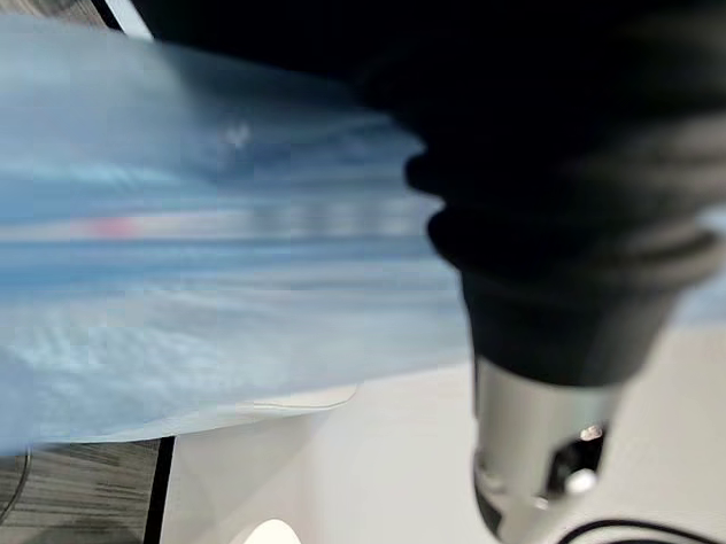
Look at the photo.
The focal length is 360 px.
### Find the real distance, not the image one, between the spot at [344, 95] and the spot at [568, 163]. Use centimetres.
6.3

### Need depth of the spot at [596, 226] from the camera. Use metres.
0.073

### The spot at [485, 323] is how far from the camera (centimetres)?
9.6

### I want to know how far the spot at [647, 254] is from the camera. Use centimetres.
7.7

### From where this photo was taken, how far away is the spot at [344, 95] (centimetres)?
10.4

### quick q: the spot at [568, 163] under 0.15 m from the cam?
yes

